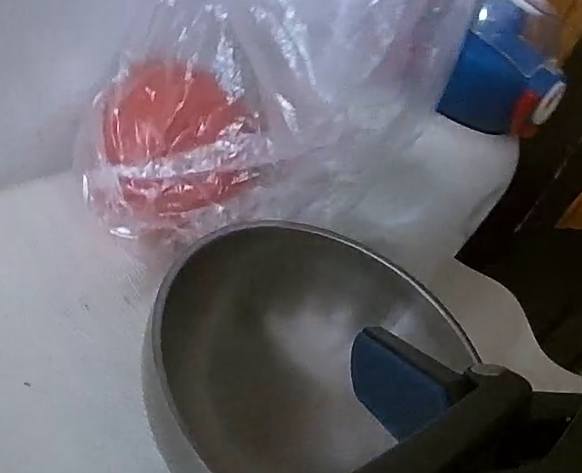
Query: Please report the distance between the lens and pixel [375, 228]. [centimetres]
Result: ~26.6 centimeters
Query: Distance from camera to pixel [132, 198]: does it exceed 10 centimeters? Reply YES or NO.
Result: YES
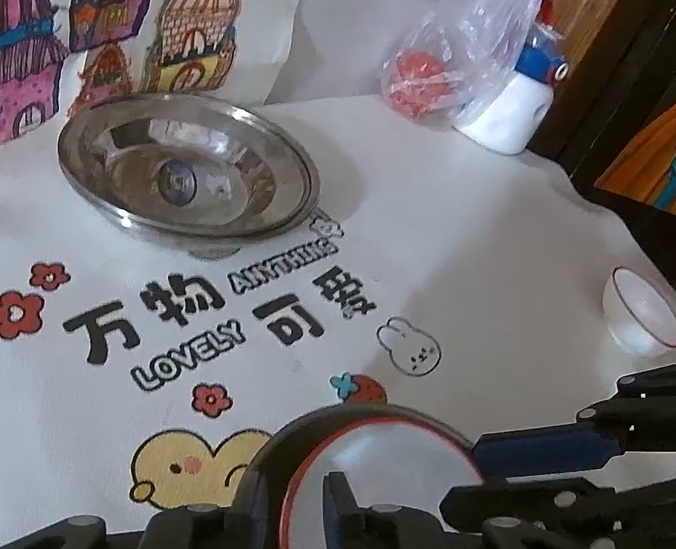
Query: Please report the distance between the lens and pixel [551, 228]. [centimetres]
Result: ~51.6 centimeters
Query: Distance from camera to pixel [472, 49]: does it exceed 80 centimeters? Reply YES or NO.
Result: NO
